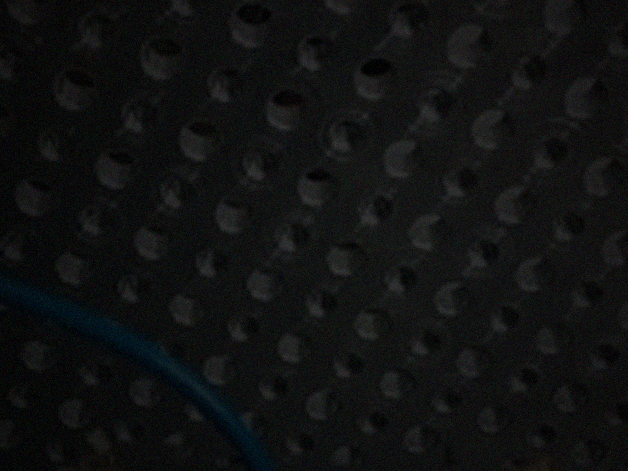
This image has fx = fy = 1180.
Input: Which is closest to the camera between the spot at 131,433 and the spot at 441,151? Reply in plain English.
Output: The spot at 441,151 is nearer.
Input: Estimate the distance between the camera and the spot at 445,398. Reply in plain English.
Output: Maybe 30.3 cm.
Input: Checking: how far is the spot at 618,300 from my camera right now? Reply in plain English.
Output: About 28.4 cm from the camera.
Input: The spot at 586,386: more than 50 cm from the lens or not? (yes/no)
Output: No
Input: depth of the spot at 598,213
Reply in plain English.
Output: It's about 27.2 cm away.
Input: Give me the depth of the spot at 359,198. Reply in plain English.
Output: 26.8 cm from the camera.
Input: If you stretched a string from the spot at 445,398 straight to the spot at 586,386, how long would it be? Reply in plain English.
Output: I'd say 3.5 cm.
